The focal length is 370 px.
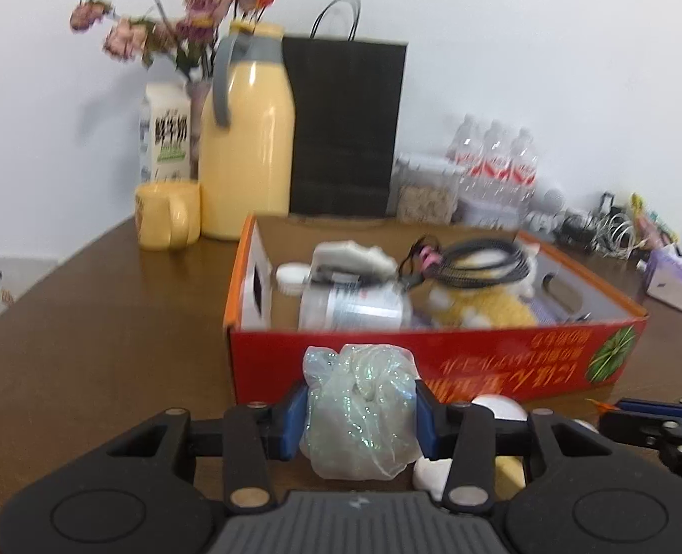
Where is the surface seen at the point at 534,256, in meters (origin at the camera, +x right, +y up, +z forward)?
(0.178, 0.021, 0.313)

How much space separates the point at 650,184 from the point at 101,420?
1.176 meters

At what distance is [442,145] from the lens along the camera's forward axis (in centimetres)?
71.2

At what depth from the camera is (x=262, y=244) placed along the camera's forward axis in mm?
389

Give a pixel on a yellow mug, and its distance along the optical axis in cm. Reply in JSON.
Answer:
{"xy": [165, 215], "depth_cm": 43.5}

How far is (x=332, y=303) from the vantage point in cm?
27.1

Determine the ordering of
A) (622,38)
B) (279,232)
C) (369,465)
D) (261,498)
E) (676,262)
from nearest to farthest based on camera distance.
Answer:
(261,498) → (369,465) → (279,232) → (676,262) → (622,38)

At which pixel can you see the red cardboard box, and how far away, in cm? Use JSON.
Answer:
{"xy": [462, 357], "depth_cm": 20.6}

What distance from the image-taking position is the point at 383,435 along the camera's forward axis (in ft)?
0.416

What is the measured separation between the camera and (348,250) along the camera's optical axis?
293mm

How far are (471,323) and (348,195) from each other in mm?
419

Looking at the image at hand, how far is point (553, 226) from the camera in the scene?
0.734m

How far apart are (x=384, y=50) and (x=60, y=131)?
74.9 cm

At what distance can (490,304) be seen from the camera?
26.7 cm

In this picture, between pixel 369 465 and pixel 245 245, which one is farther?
pixel 245 245

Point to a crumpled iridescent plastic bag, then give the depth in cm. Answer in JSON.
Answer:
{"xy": [361, 412], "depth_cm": 12.9}

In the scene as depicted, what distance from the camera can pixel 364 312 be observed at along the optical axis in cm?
26.9

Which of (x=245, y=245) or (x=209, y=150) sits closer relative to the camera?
(x=245, y=245)

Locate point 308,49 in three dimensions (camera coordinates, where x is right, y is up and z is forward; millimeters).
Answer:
(-60, 388, 551)

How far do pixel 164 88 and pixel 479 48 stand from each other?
60.2 cm
